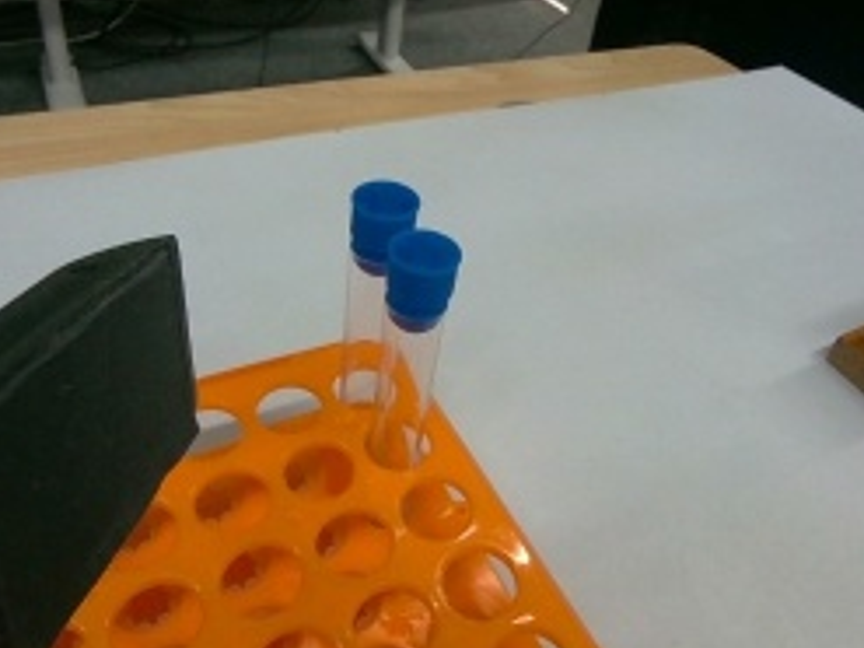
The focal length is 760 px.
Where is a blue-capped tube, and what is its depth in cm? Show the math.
Pixel: (425, 257)
Opposite edges: (381, 346), (437, 352)
Apparent span = √((437 − 381)² + (352 − 346)²) = 56 px
Physical span ≈ 1.3 cm
Depth = focal length × physical span / apparent span = 760 × 1.3 / 56 = 17.6 cm
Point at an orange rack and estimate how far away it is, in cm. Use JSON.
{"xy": [302, 551], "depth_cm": 17.9}
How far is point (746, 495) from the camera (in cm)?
27.4
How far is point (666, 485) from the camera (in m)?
0.272
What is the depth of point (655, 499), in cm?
26.7
